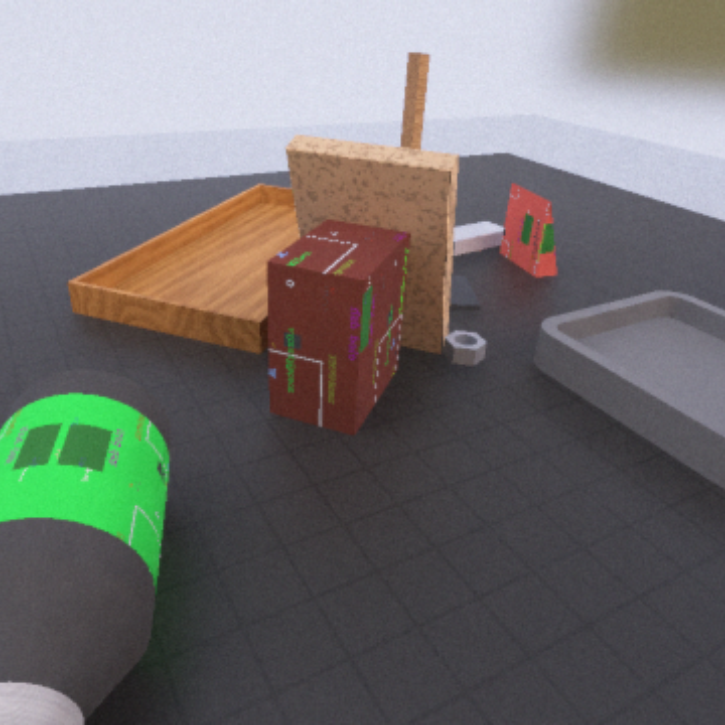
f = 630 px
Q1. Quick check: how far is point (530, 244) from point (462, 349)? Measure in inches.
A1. Approximately 6 in

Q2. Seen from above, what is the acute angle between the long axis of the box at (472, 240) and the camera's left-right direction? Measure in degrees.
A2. Approximately 36°

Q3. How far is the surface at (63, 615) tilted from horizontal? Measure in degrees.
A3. Approximately 45°

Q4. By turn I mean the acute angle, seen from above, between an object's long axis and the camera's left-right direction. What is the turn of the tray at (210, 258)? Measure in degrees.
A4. Approximately 72°

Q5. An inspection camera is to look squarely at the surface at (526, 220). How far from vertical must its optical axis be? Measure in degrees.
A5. Approximately 90°

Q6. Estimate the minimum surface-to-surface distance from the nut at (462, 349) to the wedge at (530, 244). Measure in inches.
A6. Approximately 5 in

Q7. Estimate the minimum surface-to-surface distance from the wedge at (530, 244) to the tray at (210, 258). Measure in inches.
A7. Approximately 4 in

